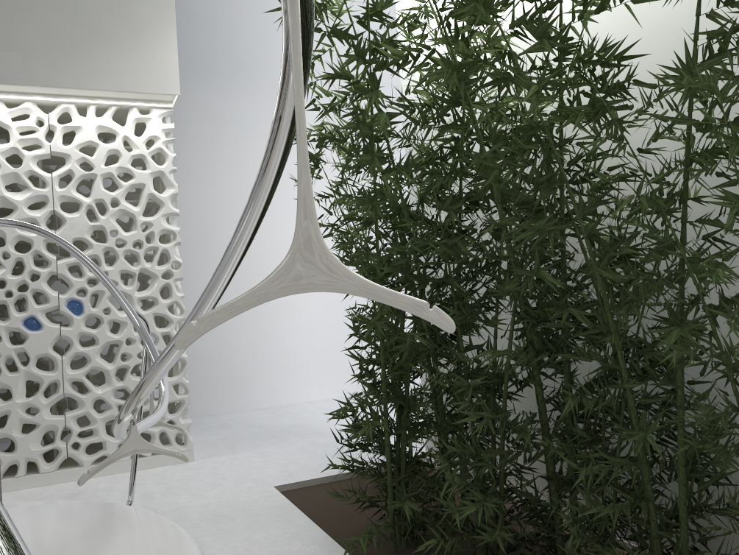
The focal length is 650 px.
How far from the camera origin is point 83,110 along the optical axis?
18.6ft

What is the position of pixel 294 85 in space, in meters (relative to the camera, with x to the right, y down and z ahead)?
(-0.11, -0.29, 0.97)

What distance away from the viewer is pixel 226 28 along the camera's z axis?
832cm

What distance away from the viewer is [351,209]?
4571 mm

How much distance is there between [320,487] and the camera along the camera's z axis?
4.85m

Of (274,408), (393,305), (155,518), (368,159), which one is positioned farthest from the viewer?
(274,408)

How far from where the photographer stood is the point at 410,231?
3454 mm

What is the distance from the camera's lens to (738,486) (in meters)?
2.79

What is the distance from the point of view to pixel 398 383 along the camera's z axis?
11.8ft

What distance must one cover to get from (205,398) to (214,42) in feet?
14.6

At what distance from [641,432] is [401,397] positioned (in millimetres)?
1443

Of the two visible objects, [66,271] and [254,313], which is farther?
[254,313]

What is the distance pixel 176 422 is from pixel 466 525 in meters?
2.94

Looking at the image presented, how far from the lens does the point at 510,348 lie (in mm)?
3077

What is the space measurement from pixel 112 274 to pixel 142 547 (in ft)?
9.08

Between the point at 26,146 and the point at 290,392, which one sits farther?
the point at 290,392

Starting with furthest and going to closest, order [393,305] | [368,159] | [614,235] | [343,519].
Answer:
[343,519] → [368,159] → [614,235] → [393,305]

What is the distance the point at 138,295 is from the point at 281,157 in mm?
4411

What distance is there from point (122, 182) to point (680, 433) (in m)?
4.75

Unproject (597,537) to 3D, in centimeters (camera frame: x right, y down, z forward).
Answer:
(96, 109, 274)

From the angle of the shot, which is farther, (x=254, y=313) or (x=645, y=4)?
(x=254, y=313)

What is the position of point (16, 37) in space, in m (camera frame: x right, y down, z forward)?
(-2.67, -1.81, 4.94)

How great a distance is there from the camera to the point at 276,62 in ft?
28.1
